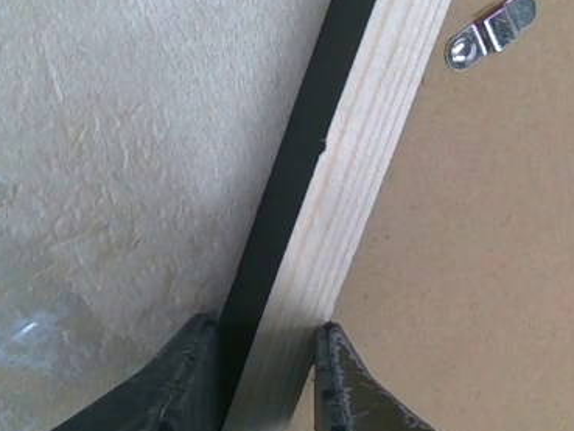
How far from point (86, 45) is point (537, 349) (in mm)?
135

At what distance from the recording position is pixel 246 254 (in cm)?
14.6

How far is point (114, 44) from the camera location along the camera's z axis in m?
0.127

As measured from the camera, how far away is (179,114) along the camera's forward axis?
5.31 inches

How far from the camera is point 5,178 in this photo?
0.416ft

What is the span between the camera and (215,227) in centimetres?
14.5

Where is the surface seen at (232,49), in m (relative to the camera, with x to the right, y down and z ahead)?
(-0.011, -0.033, 0.135)

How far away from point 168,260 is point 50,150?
33 millimetres

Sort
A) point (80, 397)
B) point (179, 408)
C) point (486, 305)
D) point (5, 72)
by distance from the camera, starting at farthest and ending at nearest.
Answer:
point (486, 305)
point (80, 397)
point (5, 72)
point (179, 408)

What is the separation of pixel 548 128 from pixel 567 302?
50 millimetres

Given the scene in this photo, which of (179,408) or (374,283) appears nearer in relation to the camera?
(179,408)

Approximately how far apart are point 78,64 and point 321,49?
0.157ft

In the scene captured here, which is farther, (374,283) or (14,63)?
(374,283)

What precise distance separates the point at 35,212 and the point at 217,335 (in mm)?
43

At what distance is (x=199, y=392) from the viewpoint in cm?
11.1

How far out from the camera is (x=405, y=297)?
15.6 centimetres

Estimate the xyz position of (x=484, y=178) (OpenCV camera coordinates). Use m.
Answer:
(0.046, -0.009, 0.154)

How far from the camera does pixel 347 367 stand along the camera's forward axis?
0.365 ft

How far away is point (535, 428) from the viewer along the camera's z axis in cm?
18.8

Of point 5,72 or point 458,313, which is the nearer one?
point 5,72

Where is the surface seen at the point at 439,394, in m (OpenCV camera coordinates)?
(0.039, 0.046, 0.170)

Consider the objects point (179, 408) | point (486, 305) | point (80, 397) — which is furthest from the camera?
point (486, 305)
